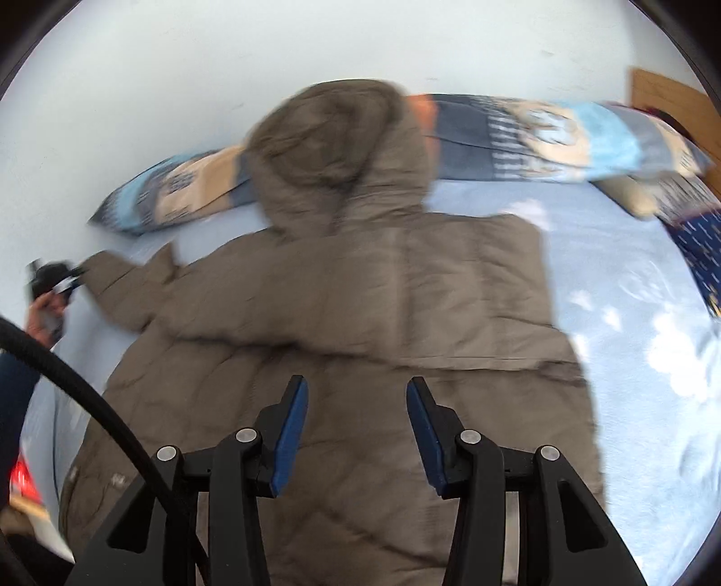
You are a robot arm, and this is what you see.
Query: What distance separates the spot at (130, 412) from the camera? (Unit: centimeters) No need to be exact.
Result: approx. 21 centimeters
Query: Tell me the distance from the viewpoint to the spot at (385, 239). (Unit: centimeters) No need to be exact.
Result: approx. 28 centimeters
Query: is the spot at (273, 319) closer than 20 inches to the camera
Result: yes
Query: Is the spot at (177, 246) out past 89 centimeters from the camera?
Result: no
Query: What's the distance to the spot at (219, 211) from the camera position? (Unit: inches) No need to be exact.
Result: approx. 25 inches
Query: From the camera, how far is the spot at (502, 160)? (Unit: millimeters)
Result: approx. 410 millimeters
